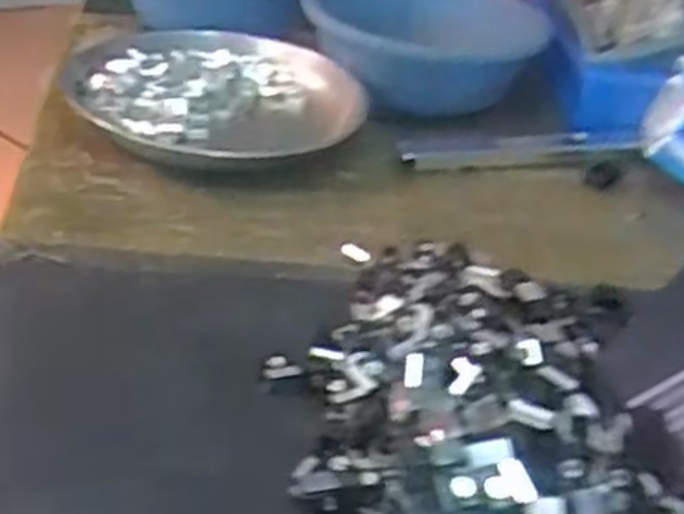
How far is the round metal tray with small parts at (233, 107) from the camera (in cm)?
75.6
